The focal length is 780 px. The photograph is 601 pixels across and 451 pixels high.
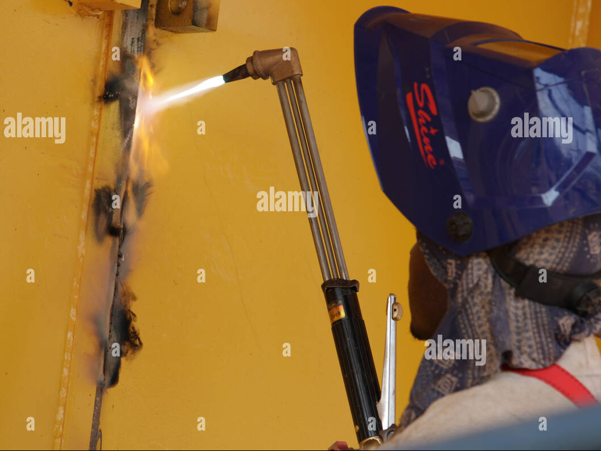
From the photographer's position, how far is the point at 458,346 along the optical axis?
0.92m

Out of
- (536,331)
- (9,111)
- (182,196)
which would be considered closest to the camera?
(536,331)

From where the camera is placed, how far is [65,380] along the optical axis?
4.52 feet

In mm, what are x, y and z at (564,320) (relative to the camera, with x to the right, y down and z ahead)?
(305, 109, 903)

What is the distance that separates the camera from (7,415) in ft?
4.28

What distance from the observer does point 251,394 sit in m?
1.66

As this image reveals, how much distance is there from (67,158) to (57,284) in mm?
220

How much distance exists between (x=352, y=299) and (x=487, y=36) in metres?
0.40

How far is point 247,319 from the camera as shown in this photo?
164cm

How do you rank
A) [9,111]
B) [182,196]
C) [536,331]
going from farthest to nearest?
[182,196], [9,111], [536,331]

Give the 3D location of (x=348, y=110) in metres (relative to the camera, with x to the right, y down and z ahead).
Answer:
(0.11, -0.26, 1.78)

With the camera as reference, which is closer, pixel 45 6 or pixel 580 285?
pixel 580 285

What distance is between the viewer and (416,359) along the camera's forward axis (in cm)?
199

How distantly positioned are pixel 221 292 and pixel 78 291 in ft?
1.05

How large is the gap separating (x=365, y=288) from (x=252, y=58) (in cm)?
79

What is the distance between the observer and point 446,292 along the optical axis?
3.29 ft

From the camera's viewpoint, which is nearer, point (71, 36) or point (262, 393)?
point (71, 36)

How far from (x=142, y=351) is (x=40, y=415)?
222mm

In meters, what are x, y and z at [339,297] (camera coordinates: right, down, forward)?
(0.06, 0.10, 1.12)

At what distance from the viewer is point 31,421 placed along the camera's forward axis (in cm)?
134

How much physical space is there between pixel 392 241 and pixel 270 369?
45cm

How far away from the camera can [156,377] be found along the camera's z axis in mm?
1512

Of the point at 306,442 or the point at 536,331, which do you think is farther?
the point at 306,442
